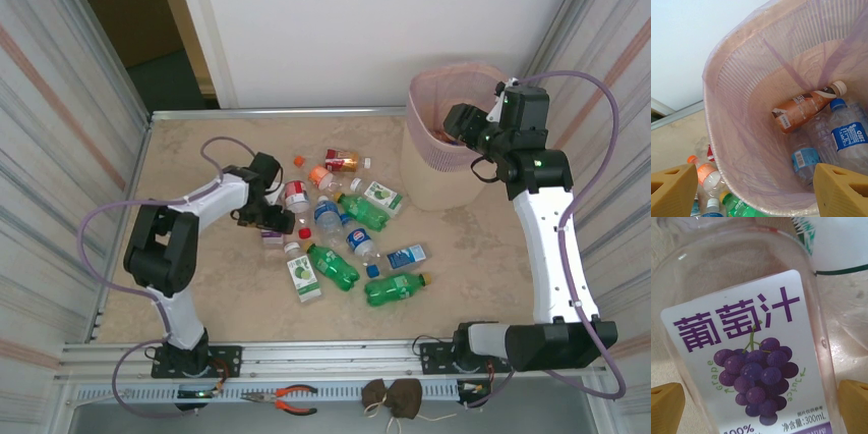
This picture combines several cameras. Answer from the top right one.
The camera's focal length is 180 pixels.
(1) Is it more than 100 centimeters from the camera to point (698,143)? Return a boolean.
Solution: False
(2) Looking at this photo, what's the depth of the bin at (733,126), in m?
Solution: Depth: 0.223 meters.
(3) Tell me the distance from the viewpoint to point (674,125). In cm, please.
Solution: Point (674,125) sits about 70.5 centimeters away.
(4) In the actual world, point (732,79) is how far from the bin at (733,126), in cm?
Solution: About 9.0 centimeters apart.
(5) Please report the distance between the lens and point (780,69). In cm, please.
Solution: Around 32.9 centimeters.
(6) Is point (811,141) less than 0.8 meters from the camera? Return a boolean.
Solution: True
